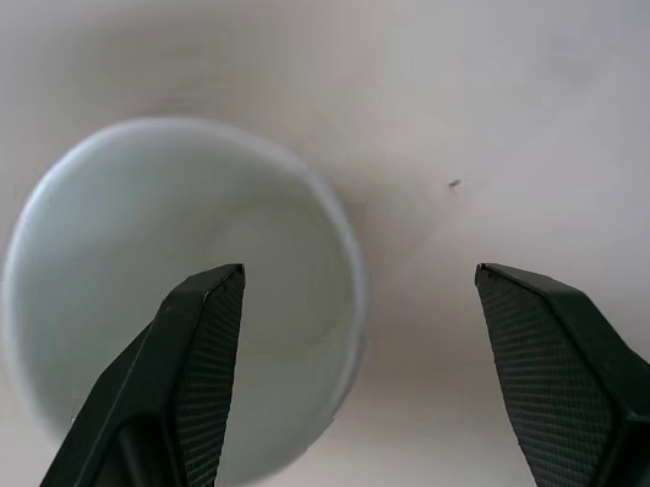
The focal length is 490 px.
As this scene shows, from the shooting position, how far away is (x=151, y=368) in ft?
0.209

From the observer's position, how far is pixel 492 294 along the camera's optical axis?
0.326ft

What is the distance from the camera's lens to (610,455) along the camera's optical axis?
62mm

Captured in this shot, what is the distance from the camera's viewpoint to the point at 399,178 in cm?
17.5

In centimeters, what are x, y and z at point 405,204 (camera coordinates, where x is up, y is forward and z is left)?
(1.4, 17.4, -2.9)

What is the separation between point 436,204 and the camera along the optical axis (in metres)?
0.173

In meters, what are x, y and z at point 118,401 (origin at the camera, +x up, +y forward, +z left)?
(-0.020, 0.061, 0.027)

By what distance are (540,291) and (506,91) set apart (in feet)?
0.369

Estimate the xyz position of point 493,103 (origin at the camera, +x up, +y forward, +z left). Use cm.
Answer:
(4.9, 17.1, -5.9)

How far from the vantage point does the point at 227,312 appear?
0.088 metres

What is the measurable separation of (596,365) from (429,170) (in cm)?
11.7

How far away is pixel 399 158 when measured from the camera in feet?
0.575

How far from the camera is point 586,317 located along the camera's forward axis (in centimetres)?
7.4

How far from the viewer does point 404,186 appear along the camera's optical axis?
0.175 m

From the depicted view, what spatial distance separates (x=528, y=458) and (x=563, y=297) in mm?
28

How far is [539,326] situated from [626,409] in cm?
1.9
